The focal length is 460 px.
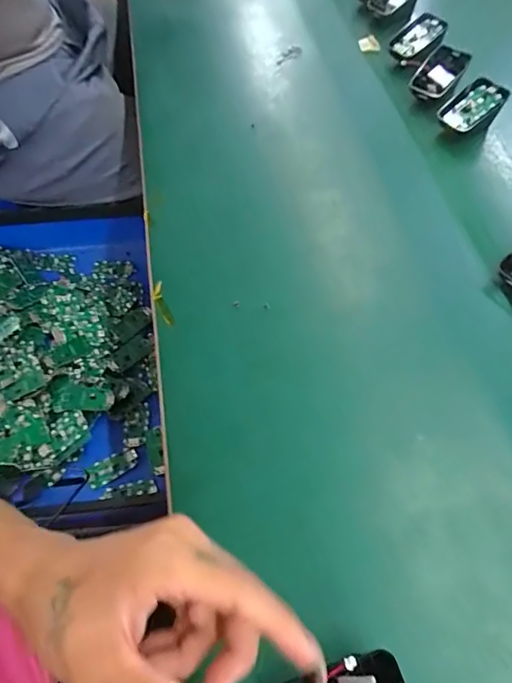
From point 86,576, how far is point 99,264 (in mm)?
594

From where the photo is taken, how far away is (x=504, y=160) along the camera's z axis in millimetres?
491

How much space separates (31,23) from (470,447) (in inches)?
30.41

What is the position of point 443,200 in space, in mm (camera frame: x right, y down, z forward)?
(185, -138, 453)

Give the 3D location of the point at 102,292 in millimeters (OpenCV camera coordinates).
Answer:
(-234, -74, 697)

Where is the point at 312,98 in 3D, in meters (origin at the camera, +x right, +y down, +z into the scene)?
(0.068, -0.292, 0.557)

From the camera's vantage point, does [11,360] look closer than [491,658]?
No

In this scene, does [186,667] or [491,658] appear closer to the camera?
[186,667]

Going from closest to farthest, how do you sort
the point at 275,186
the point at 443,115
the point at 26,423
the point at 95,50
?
the point at 275,186, the point at 443,115, the point at 26,423, the point at 95,50

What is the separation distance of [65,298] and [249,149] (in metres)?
0.358

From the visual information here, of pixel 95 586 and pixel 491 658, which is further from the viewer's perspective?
pixel 491 658

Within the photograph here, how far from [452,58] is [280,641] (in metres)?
0.616

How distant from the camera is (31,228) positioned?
700 millimetres

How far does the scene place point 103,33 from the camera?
29.20 inches

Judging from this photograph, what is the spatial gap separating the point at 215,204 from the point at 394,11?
443 millimetres

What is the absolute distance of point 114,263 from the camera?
72.6 centimetres

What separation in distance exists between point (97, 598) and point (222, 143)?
0.451 m

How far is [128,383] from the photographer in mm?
615

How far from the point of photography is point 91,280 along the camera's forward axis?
709 mm

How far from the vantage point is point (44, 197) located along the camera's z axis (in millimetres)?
708

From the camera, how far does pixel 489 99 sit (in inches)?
19.62

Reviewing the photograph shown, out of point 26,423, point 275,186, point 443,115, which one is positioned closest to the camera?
point 275,186

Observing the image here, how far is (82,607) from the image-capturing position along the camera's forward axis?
19.9cm
